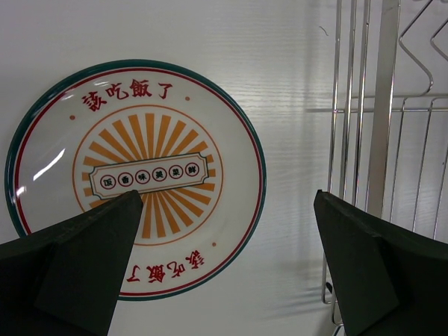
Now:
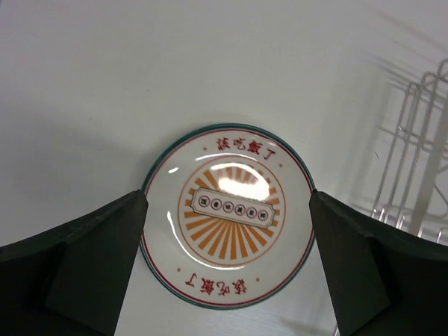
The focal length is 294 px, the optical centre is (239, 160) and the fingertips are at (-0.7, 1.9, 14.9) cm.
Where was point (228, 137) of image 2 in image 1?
[95, 90]
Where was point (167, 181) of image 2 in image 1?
[45, 177]
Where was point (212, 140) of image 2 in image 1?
[75, 101]
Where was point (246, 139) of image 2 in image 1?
[122, 81]
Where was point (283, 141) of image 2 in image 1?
[174, 66]
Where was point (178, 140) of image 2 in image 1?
[24, 121]
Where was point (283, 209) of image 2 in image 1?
[215, 152]
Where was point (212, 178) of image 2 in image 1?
[104, 149]
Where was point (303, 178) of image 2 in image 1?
[225, 106]
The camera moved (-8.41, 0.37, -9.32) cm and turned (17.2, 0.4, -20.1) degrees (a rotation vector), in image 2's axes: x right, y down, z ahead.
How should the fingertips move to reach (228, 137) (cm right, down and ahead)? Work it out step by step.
Match in image 1: (95, 90)
Lens distortion: small
With the camera's turn undone = (95, 90) rotated by (-17.2, -0.4, 20.1) degrees = (116, 134)
Parallax in x = 116 - 228 = -112 px
Pixels from centre = 116 - 239 = -123 px
Depth = (focal length * move right - pixels from centre * move ahead) / parallax = (294 * (-8.41) - (-123) * (-9.32)) / (-112) = (-2472.54 - 1146.36) / (-112) = -3618.9 / (-112) = 32.3 cm
Right of the camera = (x - centre x) * depth / focal length = (228 - 239) * 32.3 / 294 = -1.2 cm
Down from the camera = (y - centre y) * depth / focal length = (137 - 160) * 32.3 / 294 = -2.5 cm
Offset = (right, down, depth) - fingertips = (-1.2, -2.5, 32.3) - (-0.7, 1.9, 14.9) = (-0.5, -4.4, 17.4) cm
If I closed now, would that point be between the fingertips? no
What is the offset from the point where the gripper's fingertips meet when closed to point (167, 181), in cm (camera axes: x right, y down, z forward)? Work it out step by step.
Match in image 1: (45, 177)
Lens distortion: small
With the camera's turn undone = (45, 177) rotated by (-17.2, -0.4, 20.1) degrees = (27, 195)
Parallax in x = 27 - 167 = -140 px
Pixels from centre = 27 - 239 = -212 px
Depth = (focal length * move right - pixels from centre * move ahead) / parallax = (294 * (-8.41) - (-212) * (-9.32)) / (-140) = (-2472.54 - 1975.84) / (-140) = -4448.38 / (-140) = 31.8 cm
Right of the camera = (x - centre x) * depth / focal length = (167 - 239) * 31.8 / 294 = -7.8 cm
Down from the camera = (y - centre y) * depth / focal length = (181 - 160) * 31.8 / 294 = 2.3 cm
Offset = (right, down, depth) - fingertips = (-7.8, 2.3, 31.8) - (-0.7, 1.9, 14.9) = (-7.1, 0.4, 16.9) cm
If I closed now, would that point be between the fingertips? no
